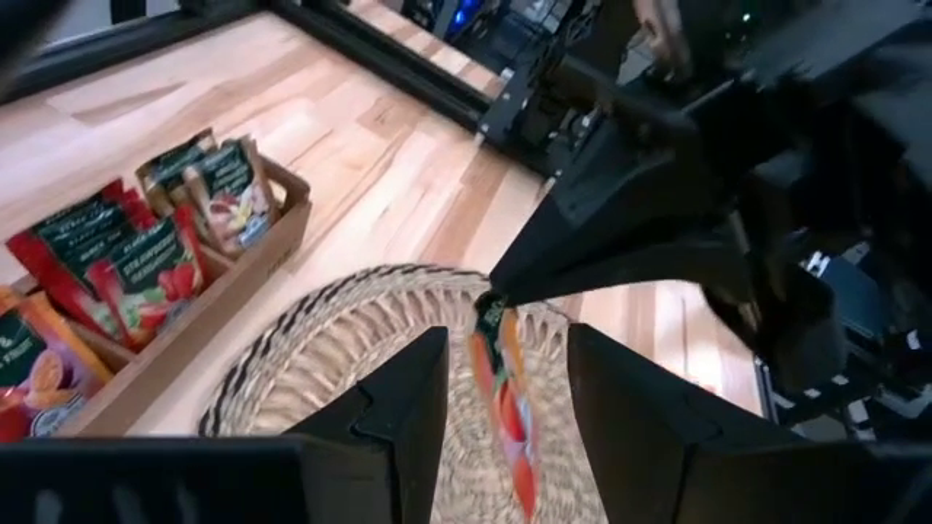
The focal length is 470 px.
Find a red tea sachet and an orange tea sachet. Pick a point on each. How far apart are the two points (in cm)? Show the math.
Red tea sachet: at (147, 278), depth ≈ 24.9 cm
Orange tea sachet: at (497, 355), depth ≈ 14.7 cm
Gap across the image ≈ 18.1 cm
Depth gap = 24.9 - 14.7 = 10.2 cm
Total distance = √(gap across the image² + depth gap²) = √(18.1² + 10.2²) = 20.8 cm
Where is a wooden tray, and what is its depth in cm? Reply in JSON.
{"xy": [147, 370], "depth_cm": 24.3}
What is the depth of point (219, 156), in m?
0.30
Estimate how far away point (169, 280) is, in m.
0.26
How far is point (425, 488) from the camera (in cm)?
8.0
